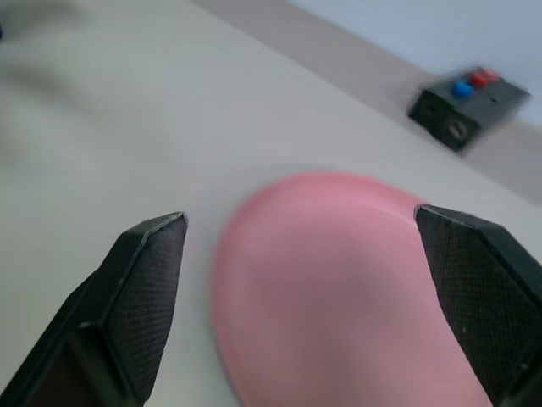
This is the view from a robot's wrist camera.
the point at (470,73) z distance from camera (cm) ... 42.3
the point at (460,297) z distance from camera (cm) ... 7.8
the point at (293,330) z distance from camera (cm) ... 18.8
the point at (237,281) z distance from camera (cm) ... 19.7
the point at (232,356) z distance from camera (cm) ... 17.0
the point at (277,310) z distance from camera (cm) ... 19.4
